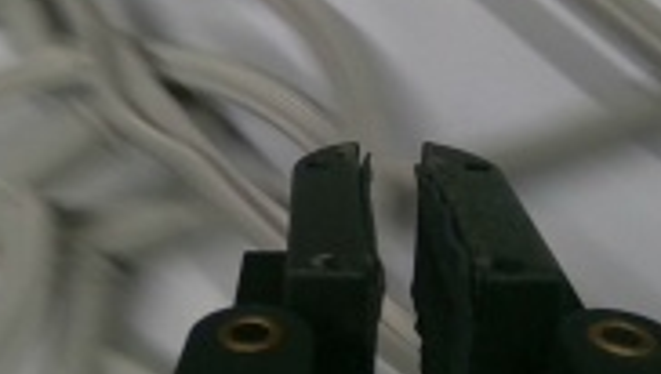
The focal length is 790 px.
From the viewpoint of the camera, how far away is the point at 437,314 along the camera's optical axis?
0.091 meters

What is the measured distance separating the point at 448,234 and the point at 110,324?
0.317ft

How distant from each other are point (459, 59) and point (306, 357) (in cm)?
13.5

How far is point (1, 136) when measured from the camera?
19.5 cm

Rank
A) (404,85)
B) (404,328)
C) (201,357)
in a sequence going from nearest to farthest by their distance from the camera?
(201,357), (404,328), (404,85)

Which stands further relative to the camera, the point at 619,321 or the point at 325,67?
the point at 325,67

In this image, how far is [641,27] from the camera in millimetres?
190

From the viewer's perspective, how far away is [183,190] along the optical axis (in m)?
0.182

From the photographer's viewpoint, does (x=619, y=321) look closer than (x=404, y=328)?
Yes

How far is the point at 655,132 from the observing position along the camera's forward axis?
178mm

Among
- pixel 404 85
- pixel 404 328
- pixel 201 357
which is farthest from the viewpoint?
pixel 404 85

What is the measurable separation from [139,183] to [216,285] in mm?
32

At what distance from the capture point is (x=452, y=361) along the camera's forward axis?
0.083m

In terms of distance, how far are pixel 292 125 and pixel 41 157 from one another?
0.064m

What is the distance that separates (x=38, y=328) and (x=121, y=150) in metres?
0.045

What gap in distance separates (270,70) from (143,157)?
0.123ft

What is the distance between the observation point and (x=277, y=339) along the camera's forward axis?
70 millimetres

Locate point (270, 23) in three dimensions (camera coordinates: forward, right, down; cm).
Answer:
(20.1, -1.6, -4.2)

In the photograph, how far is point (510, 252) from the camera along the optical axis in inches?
3.16

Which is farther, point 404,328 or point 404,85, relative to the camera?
point 404,85

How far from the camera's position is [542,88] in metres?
0.186

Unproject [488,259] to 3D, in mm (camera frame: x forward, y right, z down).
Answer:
(79, 15, 7)

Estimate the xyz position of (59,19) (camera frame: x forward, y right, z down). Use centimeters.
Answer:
(20.2, -7.1, -4.4)
